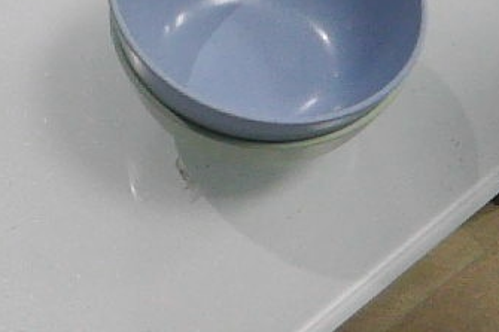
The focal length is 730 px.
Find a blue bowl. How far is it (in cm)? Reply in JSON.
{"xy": [265, 32], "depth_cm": 36.3}
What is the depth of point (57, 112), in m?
0.359
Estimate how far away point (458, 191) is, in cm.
35.6
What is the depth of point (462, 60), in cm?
38.5
